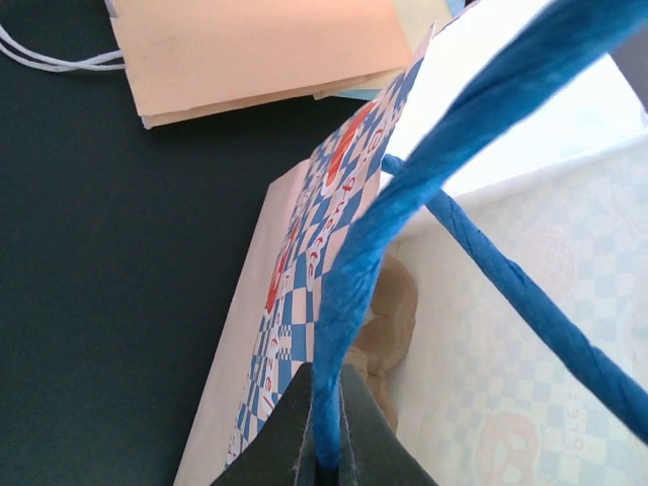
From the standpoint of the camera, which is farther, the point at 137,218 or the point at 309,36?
the point at 309,36

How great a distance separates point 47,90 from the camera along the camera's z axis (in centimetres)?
32.9

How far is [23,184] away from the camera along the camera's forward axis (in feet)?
1.008

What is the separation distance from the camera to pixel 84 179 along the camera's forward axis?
12.77 inches

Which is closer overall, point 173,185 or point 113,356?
point 113,356

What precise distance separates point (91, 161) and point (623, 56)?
0.727m

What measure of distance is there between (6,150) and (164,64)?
0.465 ft

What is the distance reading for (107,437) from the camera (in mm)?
291

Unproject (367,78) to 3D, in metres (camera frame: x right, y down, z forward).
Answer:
(0.041, -0.166, 0.393)

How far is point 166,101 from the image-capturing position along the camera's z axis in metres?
0.331

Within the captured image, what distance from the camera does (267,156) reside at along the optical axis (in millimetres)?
392

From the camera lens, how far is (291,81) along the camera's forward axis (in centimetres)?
36.4

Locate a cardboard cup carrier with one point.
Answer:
[390, 324]

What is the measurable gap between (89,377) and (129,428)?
0.161ft

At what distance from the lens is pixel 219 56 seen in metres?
0.352

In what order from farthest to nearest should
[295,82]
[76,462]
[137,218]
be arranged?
[295,82]
[137,218]
[76,462]

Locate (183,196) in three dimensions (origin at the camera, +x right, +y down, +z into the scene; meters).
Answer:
(-0.126, -0.043, 0.352)

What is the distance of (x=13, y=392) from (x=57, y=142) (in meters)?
0.194
